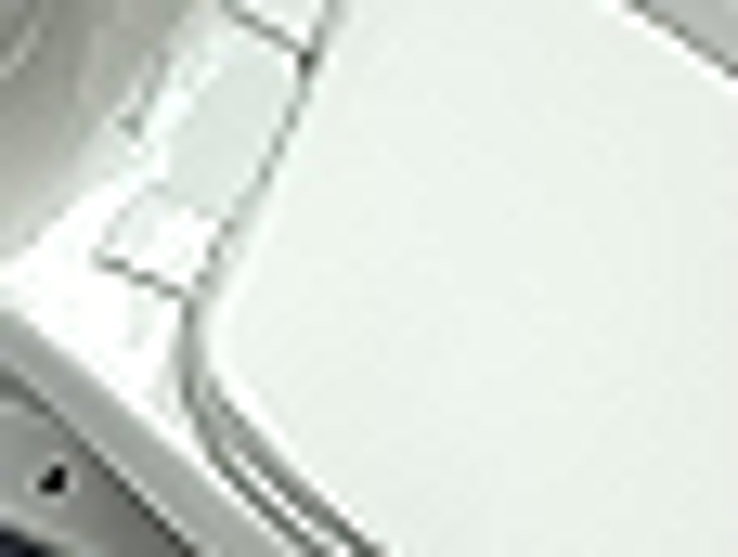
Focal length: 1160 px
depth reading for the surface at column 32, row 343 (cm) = 51.1
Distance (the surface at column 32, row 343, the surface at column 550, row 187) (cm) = 24.8
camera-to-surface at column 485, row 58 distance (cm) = 60.2
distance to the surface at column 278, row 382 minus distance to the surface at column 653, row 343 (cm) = -7.9
